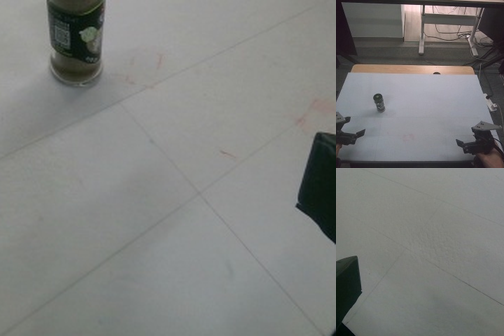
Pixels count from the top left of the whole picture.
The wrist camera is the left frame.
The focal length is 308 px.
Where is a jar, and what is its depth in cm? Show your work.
Position in the image: (75, 43)
Endpoints: (51, 43), (102, 43)
Apparent size = 102 - 51 = 51 px
Real size ≈ 3.4 cm
Depth = focal length · real size / apparent size = 308 · 3.4 / 51 = 20.5 cm
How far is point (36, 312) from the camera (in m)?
0.155
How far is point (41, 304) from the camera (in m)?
0.157
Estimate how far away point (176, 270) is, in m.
0.176
